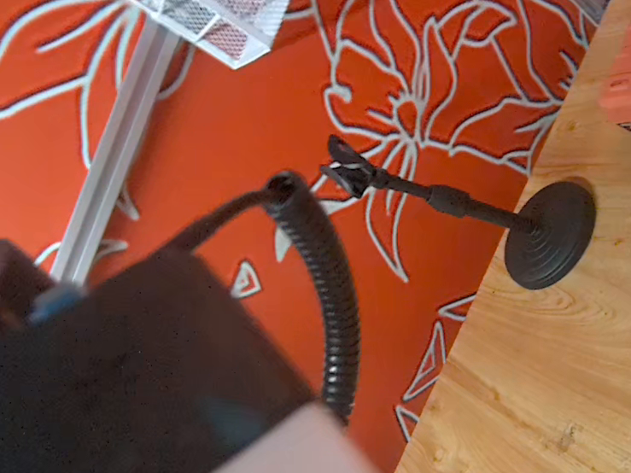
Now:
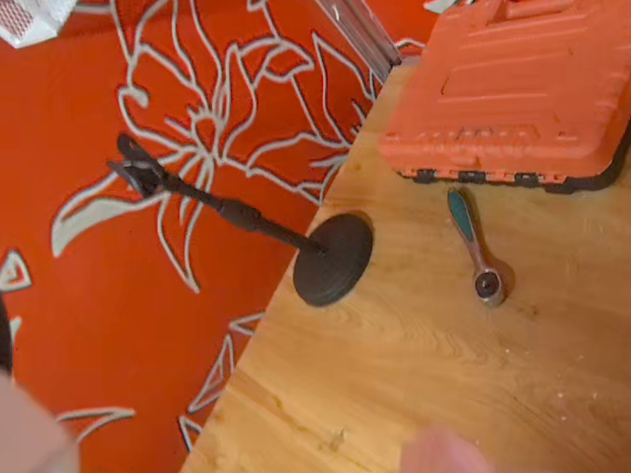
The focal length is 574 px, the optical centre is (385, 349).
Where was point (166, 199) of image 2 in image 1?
[372, 193]
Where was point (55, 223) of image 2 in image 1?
[277, 230]
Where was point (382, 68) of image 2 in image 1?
[595, 6]
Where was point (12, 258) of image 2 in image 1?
[244, 267]
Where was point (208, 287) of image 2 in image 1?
[416, 275]
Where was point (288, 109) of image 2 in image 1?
[489, 75]
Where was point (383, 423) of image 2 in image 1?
[622, 423]
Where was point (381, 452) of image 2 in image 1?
[621, 457]
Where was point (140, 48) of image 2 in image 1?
[341, 43]
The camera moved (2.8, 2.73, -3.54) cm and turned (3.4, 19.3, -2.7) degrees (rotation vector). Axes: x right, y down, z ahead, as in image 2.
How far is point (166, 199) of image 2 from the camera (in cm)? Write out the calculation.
In image 1: (372, 193)
Lens distortion: small, but non-square pixels can throw off triangulation
Depth by eye: about 68.5 cm
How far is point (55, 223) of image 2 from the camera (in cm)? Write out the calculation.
In image 1: (277, 230)
Lens distortion: small, but non-square pixels can throw off triangulation
Depth by eye: about 61.3 cm
